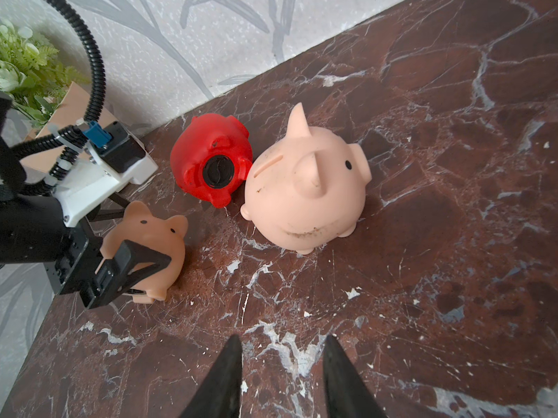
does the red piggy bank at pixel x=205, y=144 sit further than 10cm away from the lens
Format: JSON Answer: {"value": true}
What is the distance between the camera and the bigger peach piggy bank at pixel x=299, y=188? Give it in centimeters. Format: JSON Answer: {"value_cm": 18.0}
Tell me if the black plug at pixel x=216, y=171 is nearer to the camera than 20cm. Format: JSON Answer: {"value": false}
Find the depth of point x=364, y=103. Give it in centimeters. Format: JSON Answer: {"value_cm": 30.8}
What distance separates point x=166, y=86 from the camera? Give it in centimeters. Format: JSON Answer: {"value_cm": 58.5}
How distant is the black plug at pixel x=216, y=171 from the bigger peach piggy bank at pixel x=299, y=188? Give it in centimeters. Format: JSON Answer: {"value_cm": 17.3}
